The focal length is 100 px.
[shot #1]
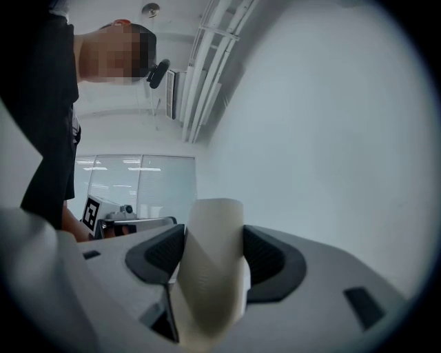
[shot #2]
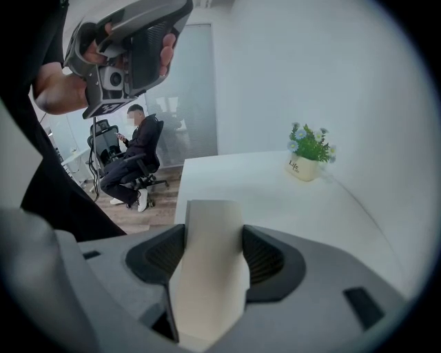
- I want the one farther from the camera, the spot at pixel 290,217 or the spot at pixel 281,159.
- The spot at pixel 281,159.
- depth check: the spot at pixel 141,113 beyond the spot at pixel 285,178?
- Yep.
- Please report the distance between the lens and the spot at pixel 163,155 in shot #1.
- 187.4 cm.
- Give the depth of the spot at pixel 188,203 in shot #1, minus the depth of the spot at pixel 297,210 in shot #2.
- 156.8 cm.
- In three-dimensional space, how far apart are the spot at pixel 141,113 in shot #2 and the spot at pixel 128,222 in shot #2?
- 141.0 cm.
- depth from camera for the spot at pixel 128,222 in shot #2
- 105.5 cm.
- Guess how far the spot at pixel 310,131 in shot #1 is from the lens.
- 44.2 cm.
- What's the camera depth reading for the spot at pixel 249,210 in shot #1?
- 95.5 cm.
